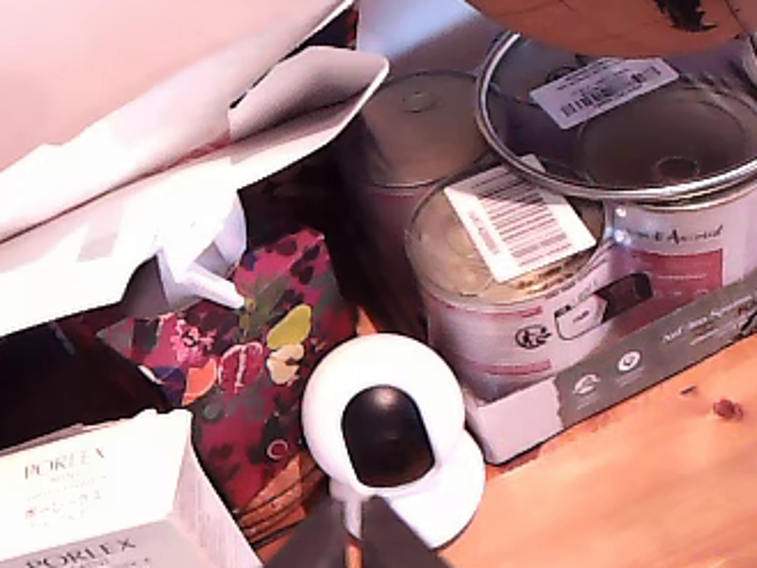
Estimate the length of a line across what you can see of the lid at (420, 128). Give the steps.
True span: about 7.7 cm
Opposite edges: (345, 143), (474, 118)
Span in the image = sqrt((474 - 345)^2 + (143 - 118)^2) = 131 px
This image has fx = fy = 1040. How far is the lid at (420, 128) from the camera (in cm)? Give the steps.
Depth = focal length * true span / span in the image = 1040 * 7.7 / 131 = 61.1 cm
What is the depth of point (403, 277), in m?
0.58
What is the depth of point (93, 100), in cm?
62.3
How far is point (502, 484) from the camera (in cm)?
57.5
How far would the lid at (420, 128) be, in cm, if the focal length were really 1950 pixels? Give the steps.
Depth = focal length * true span / span in the image = 1950 * 7.7 / 131 = 114.6 cm
